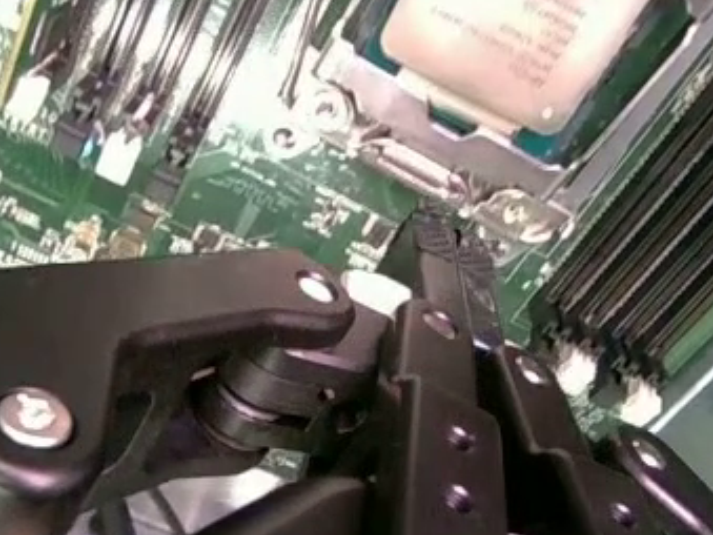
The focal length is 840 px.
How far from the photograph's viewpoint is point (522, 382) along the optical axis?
119mm

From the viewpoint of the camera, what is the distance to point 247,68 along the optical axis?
0.586 feet

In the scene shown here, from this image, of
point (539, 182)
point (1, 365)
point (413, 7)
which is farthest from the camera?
point (539, 182)

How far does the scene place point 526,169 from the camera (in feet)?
0.605

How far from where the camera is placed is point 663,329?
0.679 ft

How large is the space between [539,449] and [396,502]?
0.031m

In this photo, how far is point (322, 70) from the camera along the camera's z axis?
0.174 meters

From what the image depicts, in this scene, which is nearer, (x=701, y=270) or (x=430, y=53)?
(x=430, y=53)

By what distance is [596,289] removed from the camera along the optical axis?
0.662ft

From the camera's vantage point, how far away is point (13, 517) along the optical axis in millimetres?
66

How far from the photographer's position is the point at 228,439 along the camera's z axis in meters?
0.108

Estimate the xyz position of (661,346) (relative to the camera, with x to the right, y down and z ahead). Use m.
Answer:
(0.077, 0.020, 0.209)

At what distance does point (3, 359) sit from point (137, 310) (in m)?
0.019

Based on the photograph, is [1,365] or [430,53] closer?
[1,365]

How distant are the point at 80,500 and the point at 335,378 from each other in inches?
1.78

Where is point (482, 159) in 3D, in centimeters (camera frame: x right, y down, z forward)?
(2.7, -2.3, 18.3)

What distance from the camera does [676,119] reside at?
0.593 feet

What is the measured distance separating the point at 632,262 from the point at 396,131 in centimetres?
6.6

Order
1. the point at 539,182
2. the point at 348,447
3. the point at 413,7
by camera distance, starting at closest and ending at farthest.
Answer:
the point at 348,447 < the point at 413,7 < the point at 539,182

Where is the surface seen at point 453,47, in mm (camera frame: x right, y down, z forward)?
(19, -43, 168)

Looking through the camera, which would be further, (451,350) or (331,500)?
(451,350)

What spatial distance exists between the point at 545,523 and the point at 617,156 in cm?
11.1

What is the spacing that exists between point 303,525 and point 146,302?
32 millimetres
